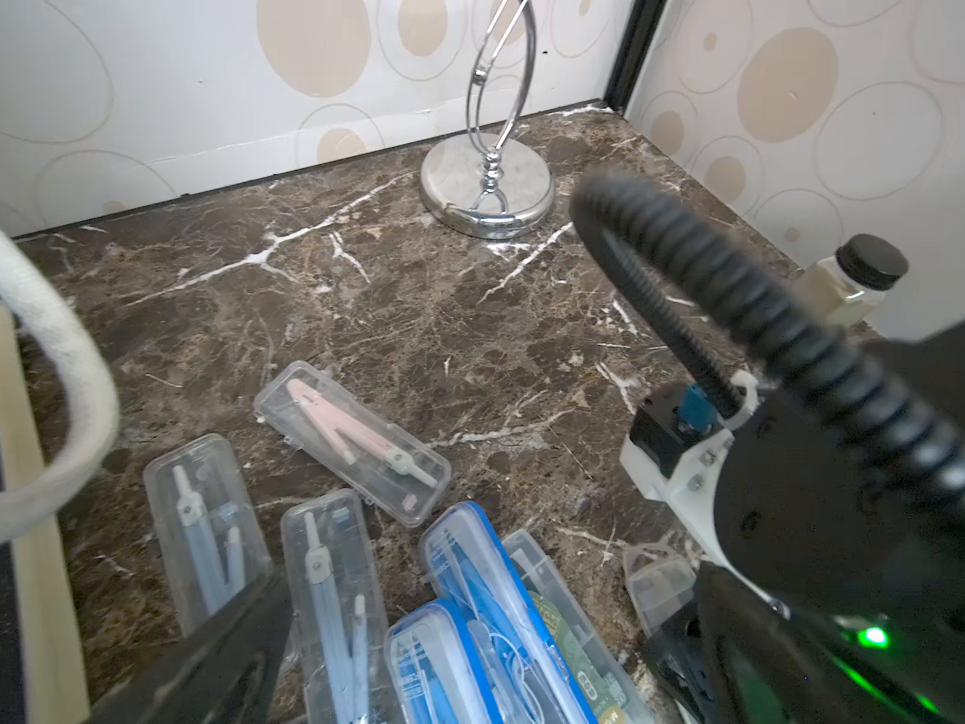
Fingers closer to the chrome stand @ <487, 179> or the marble?
Options: the marble | the chrome stand
Answer:
the marble
Give me the depth of the case @ <386, 463>.
Options: 0.566 m | 0.268 m
Answer:
0.268 m
Tell me if the tool tip is pointed at the case @ <386, 463> with no more than 0.05 m of miss.
Options: Yes | No
Answer:
No
